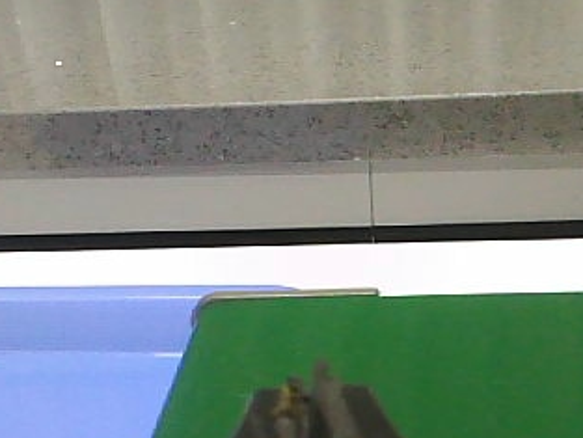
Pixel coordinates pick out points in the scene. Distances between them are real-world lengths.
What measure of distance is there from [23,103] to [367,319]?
31.1 cm

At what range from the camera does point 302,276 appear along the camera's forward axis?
0.539m

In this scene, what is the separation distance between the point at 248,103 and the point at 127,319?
154mm

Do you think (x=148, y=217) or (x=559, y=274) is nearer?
(x=559, y=274)

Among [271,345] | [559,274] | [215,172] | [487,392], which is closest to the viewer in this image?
[487,392]

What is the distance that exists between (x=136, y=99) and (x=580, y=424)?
1.175ft

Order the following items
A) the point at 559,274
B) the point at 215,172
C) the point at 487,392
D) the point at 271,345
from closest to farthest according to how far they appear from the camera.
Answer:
the point at 487,392 → the point at 271,345 → the point at 559,274 → the point at 215,172

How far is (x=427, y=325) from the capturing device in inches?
13.76

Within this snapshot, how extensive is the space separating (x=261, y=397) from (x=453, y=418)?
0.202m

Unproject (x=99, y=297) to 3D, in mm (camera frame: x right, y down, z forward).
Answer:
(-98, 40, 469)

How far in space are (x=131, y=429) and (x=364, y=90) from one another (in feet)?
0.812

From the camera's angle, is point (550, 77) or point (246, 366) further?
point (550, 77)

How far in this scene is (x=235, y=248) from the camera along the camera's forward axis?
0.587m

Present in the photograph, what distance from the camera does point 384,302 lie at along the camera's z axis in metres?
0.368

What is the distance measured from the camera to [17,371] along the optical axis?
0.463m

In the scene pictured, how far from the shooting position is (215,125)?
549mm

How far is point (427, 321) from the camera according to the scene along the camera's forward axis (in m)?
0.352

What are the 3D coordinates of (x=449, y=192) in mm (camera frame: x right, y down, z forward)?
(97, -16, 559)

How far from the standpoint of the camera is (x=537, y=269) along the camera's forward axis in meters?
0.526

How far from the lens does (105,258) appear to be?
0.578 metres

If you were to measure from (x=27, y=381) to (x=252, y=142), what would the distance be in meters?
0.191

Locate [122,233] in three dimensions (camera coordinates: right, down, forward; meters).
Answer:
(-0.110, 0.010, 0.595)
